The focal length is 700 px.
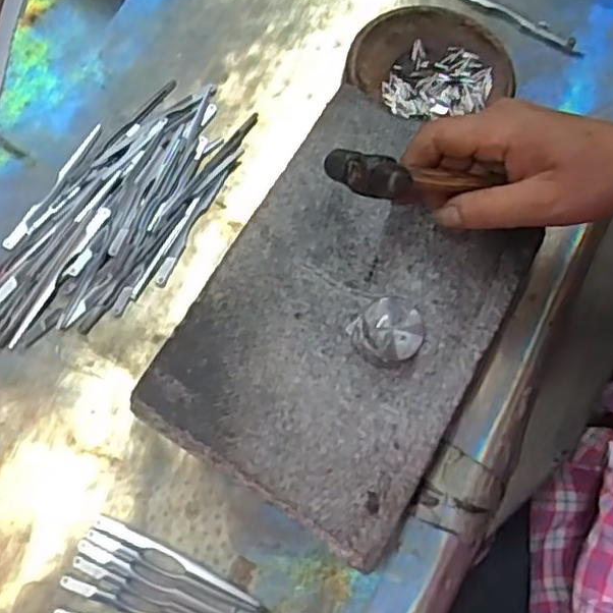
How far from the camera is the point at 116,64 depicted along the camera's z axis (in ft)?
1.573

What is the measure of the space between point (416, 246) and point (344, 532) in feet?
0.531

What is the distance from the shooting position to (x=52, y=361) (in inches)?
16.78

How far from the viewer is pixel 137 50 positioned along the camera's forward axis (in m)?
0.483

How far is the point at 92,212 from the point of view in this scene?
43.7 centimetres

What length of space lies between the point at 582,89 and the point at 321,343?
29.8cm

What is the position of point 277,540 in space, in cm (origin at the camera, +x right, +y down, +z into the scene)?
(-1.8, 13.6, 41.9)

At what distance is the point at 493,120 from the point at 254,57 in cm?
20.7

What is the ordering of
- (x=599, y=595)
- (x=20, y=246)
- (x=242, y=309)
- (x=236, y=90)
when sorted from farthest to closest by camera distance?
(x=236, y=90)
(x=20, y=246)
(x=242, y=309)
(x=599, y=595)

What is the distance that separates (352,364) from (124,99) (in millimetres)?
247

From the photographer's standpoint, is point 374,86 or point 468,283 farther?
point 374,86

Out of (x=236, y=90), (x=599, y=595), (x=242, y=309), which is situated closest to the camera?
(x=599, y=595)

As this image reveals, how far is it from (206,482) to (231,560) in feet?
0.150

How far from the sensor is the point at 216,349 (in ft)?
1.255

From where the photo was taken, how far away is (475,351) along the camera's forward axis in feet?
1.311

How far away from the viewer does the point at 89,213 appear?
1.434 feet

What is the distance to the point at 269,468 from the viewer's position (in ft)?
1.218

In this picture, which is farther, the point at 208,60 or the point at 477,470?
the point at 208,60

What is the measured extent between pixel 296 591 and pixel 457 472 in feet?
0.386

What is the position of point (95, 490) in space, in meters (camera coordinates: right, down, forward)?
(-0.124, 0.107, 0.409)

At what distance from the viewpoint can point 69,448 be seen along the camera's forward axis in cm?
41.6

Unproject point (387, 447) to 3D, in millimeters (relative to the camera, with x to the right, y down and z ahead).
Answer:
(42, 74, 381)

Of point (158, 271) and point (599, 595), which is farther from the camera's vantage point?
point (158, 271)
